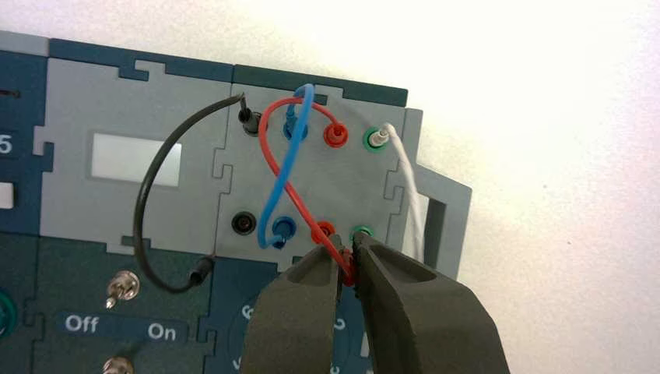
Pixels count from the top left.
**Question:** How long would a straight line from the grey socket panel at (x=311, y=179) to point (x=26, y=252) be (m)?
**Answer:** 0.169

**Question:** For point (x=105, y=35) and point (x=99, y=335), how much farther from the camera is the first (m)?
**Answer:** 0.065

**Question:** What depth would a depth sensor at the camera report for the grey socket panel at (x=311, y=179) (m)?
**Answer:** 0.192

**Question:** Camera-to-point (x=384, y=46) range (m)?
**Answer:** 0.271

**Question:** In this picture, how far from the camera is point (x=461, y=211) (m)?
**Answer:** 0.197

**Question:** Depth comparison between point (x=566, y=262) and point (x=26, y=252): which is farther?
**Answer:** point (x=566, y=262)

